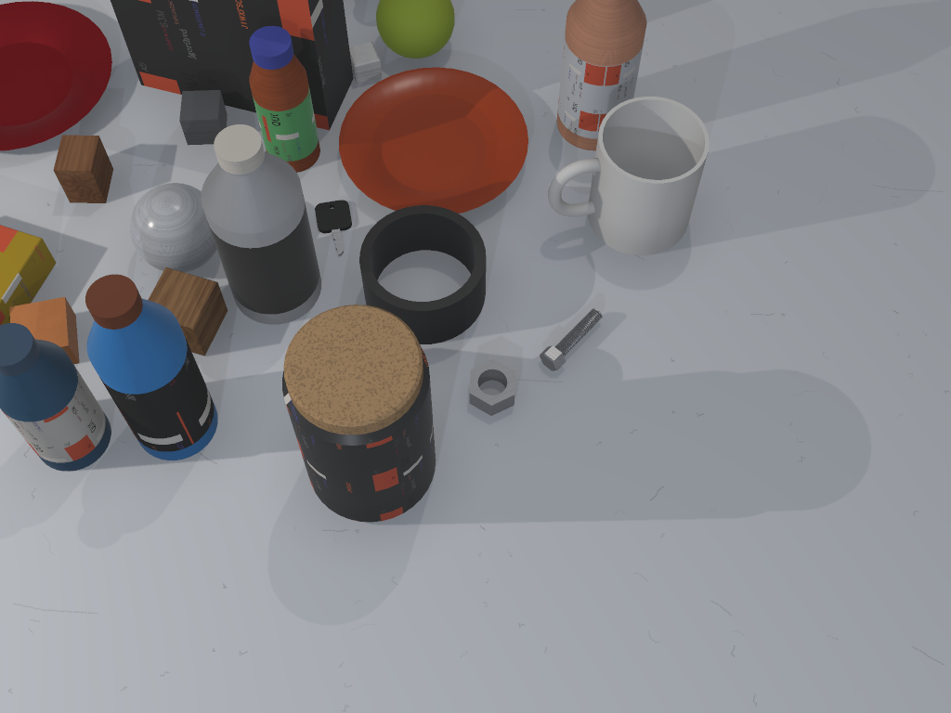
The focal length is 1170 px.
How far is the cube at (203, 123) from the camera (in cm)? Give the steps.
Real span ≈ 4.2 cm
Edges: (203, 90), (203, 144)
Span in the image = 144 − 90 = 54 px
Depth = focal length × real span / span in the image = 1170 × 4.2 / 54 = 91.0 cm
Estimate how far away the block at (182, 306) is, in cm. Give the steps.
Real span ≈ 5.4 cm
Edges: (152, 291), (219, 324)
Span in the image = √((219 − 152)² + (324 − 291)²) = 75 px
Depth = focal length × real span / span in the image = 1170 × 5.4 / 75 = 84.2 cm
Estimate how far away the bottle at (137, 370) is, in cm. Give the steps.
Real span ≈ 5.6 cm
Edges: (106, 386), (189, 345)
Span in the image = √((189 − 106)² + (386 − 345)²) = 93 px
Depth = focal length × real span / span in the image = 1170 × 5.6 / 93 = 70.5 cm
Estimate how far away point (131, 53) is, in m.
0.948
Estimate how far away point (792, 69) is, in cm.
99.2
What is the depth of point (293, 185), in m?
0.777
